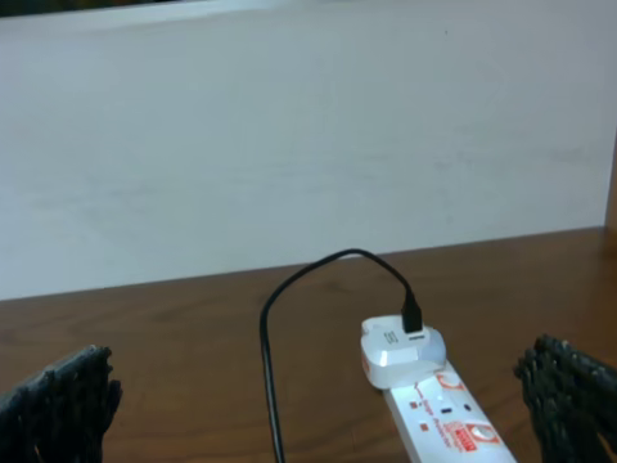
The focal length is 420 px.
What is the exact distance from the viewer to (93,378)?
90mm

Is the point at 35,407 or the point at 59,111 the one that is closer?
the point at 35,407

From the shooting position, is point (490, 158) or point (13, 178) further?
point (490, 158)

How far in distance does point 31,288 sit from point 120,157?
9.80 inches

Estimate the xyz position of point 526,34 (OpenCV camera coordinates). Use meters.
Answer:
(0.303, -0.275, 0.576)

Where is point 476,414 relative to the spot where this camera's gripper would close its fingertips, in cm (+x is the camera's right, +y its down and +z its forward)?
(13.0, 10.7, 22.6)

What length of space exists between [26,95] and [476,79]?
1.992ft

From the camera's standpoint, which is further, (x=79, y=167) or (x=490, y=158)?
(x=490, y=158)

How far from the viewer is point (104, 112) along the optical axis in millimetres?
549

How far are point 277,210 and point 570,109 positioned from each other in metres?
0.462

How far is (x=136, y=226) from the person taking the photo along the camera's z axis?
605 millimetres

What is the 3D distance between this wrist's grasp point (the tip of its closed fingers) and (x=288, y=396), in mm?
316

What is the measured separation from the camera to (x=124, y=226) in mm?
603

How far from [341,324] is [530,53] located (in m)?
0.463

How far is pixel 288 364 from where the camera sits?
16.92 inches

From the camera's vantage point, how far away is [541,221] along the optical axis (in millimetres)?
676

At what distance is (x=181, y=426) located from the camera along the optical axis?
1.199 ft

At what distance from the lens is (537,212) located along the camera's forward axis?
2.198 feet

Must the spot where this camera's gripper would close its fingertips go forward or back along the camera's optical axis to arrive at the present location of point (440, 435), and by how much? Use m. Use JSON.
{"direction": "forward", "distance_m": 0.209}

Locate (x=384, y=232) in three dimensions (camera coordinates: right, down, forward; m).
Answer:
(0.119, 0.001, 0.652)

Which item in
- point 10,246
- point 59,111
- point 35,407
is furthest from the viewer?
point 10,246

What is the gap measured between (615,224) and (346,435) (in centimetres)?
58.5

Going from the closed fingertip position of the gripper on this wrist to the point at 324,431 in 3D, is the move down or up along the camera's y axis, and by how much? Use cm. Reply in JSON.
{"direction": "down", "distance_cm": 13.2}

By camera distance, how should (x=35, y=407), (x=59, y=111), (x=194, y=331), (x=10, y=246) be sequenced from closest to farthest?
(x=35, y=407) → (x=194, y=331) → (x=59, y=111) → (x=10, y=246)

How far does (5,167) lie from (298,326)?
1.478 ft

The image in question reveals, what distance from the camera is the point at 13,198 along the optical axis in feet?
1.878

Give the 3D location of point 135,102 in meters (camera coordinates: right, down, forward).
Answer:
(-0.230, -0.172, 0.549)
